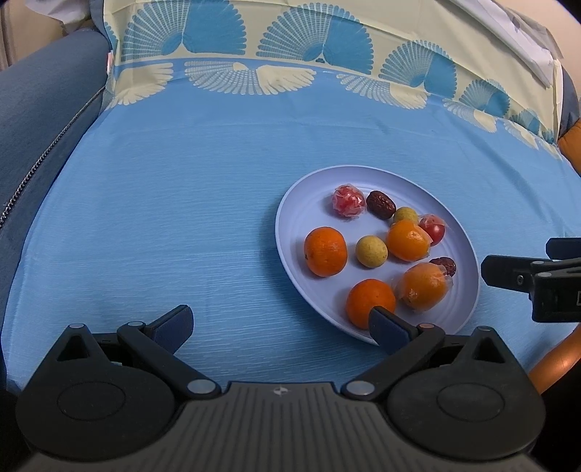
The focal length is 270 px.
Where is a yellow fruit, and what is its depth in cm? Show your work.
Pixel: (370, 249)
Endpoints: (359, 239), (383, 263)
Size in pixels = sqrt((383 - 359)**2 + (263 - 239)**2) = 34 px
Physical size ~ 2.8 cm
Distance = focal length * physical size / size in pixels = 270 * 2.8 / 34 = 22.2 cm
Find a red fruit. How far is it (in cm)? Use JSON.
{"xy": [430, 223], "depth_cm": 23.8}
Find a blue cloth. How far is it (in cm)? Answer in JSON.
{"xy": [156, 217], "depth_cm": 23.8}
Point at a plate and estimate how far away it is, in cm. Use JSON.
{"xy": [305, 208], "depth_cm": 25.5}
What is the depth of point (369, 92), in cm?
49.1
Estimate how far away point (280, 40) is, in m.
0.457
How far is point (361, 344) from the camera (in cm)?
18.2
